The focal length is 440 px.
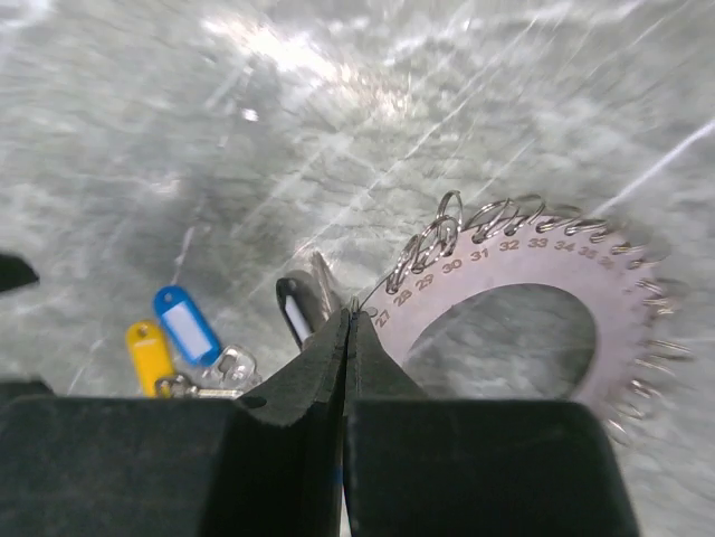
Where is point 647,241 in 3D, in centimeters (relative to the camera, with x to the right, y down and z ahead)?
(12.3, -1.1, 19.0)

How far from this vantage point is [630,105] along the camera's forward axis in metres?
0.181

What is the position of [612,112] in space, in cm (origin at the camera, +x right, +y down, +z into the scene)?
(10.4, -6.4, 18.2)

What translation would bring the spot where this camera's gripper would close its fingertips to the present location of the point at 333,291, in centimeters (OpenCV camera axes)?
(-1.1, -0.6, 7.2)

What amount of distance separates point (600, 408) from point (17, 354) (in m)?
0.332

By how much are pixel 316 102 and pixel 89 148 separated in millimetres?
125

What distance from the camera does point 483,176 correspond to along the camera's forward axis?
0.197 metres

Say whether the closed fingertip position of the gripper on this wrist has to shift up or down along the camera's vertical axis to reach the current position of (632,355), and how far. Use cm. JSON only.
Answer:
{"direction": "down", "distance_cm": 2.2}

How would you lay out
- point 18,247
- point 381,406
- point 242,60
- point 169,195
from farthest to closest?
point 18,247 → point 169,195 → point 242,60 → point 381,406

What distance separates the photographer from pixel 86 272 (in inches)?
9.64

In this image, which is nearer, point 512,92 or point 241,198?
point 512,92

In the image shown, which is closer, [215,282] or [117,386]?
[215,282]

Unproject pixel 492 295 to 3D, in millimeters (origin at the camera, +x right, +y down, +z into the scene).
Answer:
(60, 14, 208)

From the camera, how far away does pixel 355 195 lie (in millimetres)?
209

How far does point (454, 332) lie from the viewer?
21.5cm

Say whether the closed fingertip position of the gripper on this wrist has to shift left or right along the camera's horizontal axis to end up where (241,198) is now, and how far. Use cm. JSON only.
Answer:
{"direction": "left", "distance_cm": 5.7}

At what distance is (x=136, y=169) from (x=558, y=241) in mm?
211

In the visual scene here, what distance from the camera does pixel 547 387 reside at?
21.2cm

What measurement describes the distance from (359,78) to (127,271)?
0.160 metres

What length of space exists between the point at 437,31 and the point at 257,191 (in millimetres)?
110

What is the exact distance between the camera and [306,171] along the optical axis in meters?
0.211

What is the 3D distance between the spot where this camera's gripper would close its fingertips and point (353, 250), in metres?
0.071

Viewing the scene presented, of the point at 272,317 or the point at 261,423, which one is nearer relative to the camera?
the point at 261,423

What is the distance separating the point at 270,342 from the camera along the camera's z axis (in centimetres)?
23.3

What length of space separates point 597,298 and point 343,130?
139 millimetres

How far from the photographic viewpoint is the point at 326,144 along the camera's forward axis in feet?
0.677

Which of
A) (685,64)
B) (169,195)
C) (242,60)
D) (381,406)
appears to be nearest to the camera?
(381,406)
